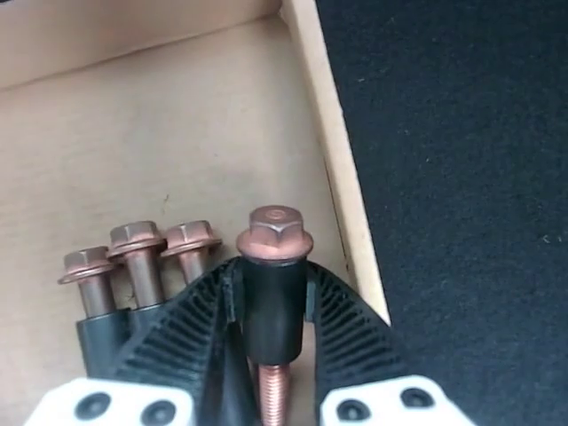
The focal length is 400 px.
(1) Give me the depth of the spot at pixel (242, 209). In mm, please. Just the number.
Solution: 154
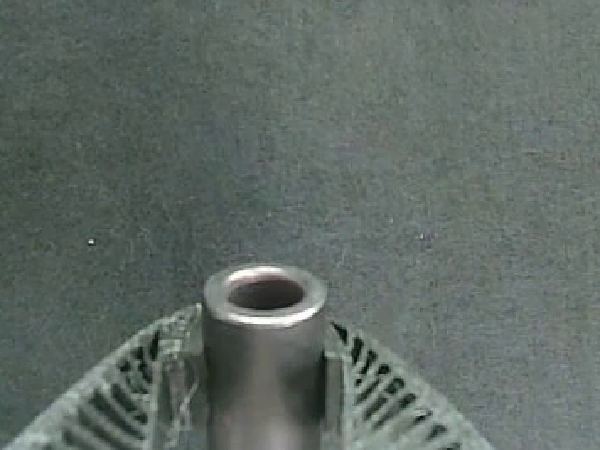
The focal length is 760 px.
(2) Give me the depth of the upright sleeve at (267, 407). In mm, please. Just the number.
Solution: 123
